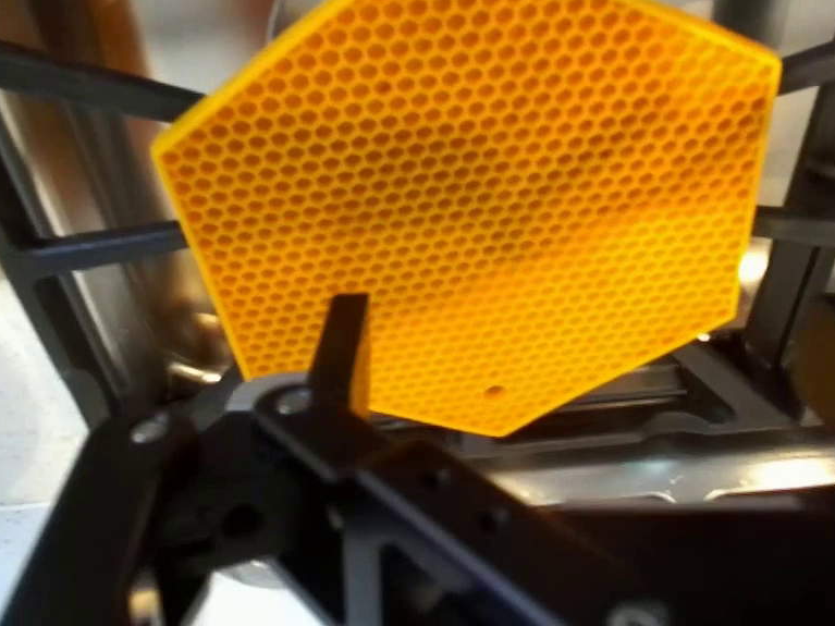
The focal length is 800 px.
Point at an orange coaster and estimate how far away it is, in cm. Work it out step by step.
Pixel: (475, 156)
Edge pixels: (197, 106), (743, 248)
Apparent span = √((743 - 197)² + (248 - 106)²) = 564 px
Actual span ≈ 16.5 cm
Distance from the camera = focal length × actual span / apparent span = 800 × 16.5 / 564 = 23.4 cm
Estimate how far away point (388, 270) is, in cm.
23.6
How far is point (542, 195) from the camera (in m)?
0.226
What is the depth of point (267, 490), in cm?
11.4
